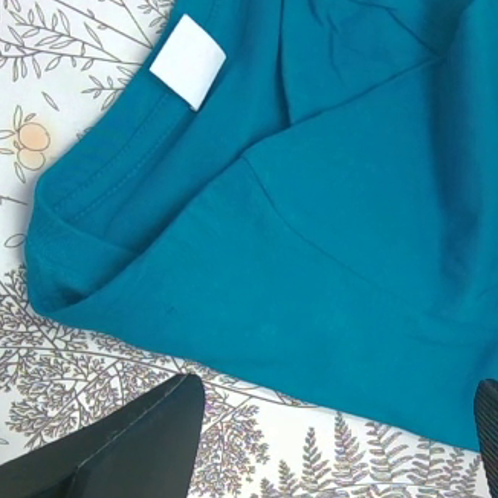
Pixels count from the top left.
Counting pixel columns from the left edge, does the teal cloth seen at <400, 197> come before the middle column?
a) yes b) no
b
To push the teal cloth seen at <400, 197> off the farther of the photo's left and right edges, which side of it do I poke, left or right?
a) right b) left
a
